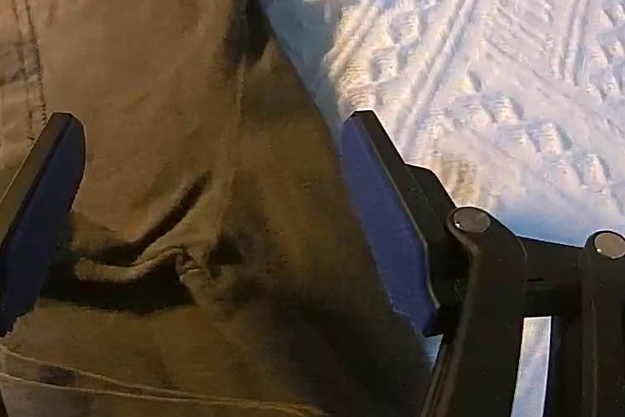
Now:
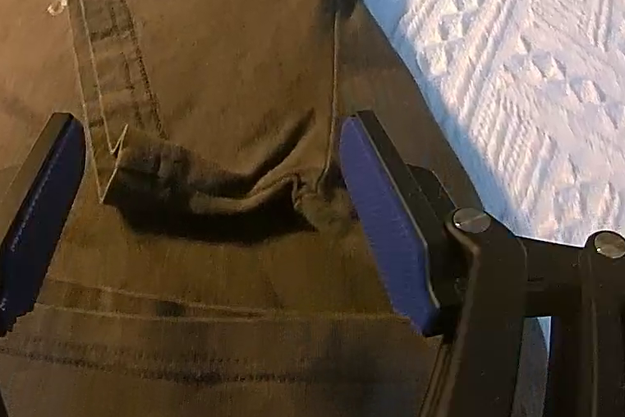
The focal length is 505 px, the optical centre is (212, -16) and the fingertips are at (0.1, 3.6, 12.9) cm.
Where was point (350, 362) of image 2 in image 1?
out of view
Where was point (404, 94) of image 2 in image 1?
[307, 154]
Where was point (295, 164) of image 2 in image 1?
[184, 233]
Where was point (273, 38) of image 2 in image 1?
[173, 82]
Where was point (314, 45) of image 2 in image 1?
[215, 92]
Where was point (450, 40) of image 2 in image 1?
[381, 80]
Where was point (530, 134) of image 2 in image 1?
[472, 194]
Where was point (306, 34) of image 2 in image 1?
[208, 79]
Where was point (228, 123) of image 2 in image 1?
[122, 180]
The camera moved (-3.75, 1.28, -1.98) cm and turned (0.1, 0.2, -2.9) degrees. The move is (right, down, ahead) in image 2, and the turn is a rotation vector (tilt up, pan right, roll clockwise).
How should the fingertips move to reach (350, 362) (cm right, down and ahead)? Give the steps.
Same point in image 1: out of view, so can't triangulate
Depth by eye ≈ 10.3 cm
Right of the camera ≈ 3.7 cm
Down from the camera ≈ 10.0 cm
Offset = (right, down, depth) - fingertips = (3.7, 10.0, 10.3) - (0.1, 3.6, 12.9) = (3.6, 6.4, -2.6) cm
Would closing now pinch that exact spot? no
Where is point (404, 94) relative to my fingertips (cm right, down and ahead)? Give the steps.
Same point in image 1: (307, 154)
Lens distortion: too large to triangulate
Depth by eye ≈ 15.6 cm
Right of the camera ≈ 6.4 cm
Down from the camera ≈ 3.6 cm
Offset = (right, down, depth) - fingertips = (6.4, 3.6, 15.6) - (0.1, 3.6, 12.9) = (6.3, 0.0, 2.7) cm
Would closing now pinch that exact spot? no
